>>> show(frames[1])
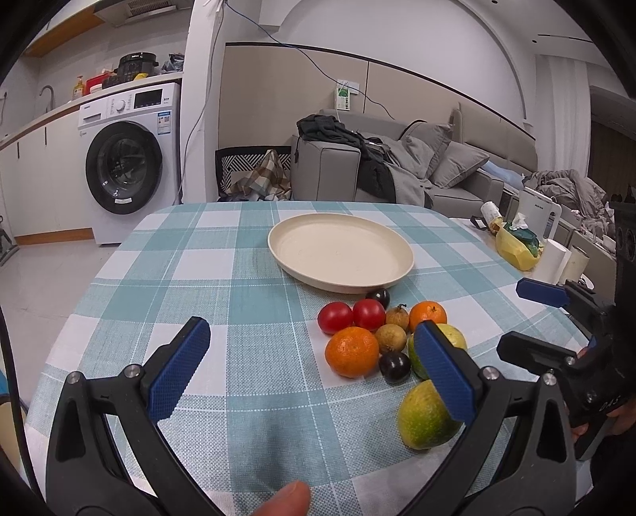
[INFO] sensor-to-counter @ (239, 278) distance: 0.9 ft.
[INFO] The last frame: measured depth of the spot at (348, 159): 3.2 ft.
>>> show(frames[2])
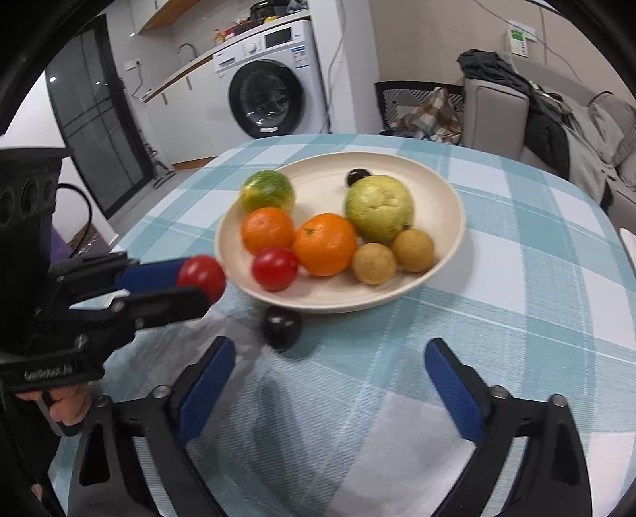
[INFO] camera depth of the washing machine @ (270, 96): 3.8 ft.
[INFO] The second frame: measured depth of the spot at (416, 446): 0.3 ft.
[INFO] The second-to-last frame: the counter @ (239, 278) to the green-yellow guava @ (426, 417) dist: 0.8 ft.
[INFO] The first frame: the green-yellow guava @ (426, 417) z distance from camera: 0.3 ft.
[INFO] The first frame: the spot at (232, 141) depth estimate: 4.9 ft.
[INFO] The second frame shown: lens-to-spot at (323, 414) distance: 0.4 ft.
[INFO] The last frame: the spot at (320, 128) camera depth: 3.4 ft.
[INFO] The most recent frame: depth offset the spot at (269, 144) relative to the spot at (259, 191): 0.7 ft.
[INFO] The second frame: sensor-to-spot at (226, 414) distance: 0.4 ft.
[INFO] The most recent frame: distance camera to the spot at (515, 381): 0.3 ft.
